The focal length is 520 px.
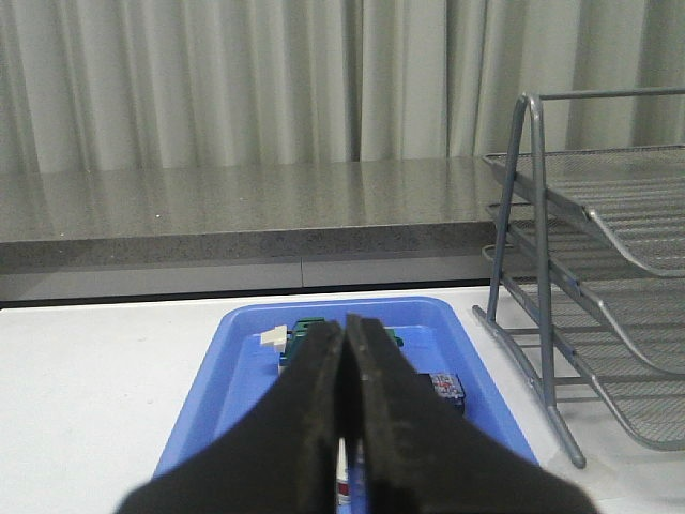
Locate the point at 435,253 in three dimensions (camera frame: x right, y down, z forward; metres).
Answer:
(0.127, 0.028, 0.726)

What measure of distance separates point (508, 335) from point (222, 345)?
0.981 ft

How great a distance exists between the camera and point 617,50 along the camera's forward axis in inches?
49.09

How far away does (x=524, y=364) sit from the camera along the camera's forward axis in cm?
49.5

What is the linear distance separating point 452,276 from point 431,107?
627 millimetres

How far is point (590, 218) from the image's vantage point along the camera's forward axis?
1.209 ft

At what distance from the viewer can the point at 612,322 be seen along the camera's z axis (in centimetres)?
34.5

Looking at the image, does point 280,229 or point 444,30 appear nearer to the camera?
point 280,229

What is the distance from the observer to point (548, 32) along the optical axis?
4.029 ft

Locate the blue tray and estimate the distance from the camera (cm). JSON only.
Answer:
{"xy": [236, 368], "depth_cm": 54.1}

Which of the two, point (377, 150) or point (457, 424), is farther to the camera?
point (377, 150)

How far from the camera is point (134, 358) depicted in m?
0.581

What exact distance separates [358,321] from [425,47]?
1190mm

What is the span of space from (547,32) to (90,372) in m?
1.172

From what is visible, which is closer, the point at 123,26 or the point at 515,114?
the point at 515,114

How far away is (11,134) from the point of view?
127.3cm

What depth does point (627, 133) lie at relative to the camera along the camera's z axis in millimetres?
1283

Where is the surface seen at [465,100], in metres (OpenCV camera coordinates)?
(0.290, -0.317, 1.255)
